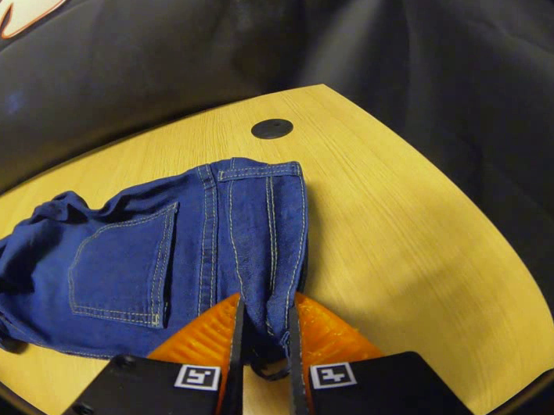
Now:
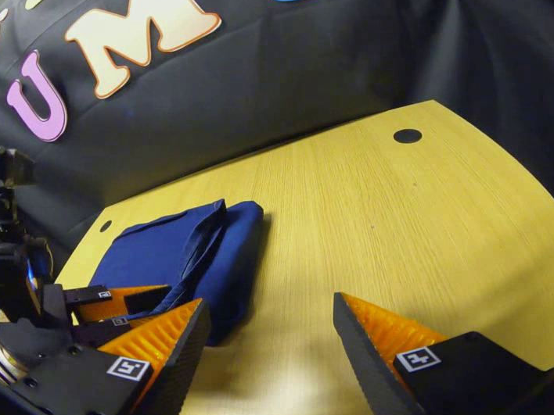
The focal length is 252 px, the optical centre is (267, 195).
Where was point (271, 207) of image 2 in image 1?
hidden
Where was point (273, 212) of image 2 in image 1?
hidden
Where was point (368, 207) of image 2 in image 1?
hidden
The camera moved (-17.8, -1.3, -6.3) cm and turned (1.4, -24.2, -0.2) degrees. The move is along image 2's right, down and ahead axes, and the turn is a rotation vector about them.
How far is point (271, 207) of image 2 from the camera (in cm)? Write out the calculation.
Same point in image 1: hidden, so can't triangulate
Depth ≈ 44.2 cm
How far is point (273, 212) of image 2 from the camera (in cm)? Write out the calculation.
Same point in image 1: hidden, so can't triangulate
Depth ≈ 42.8 cm
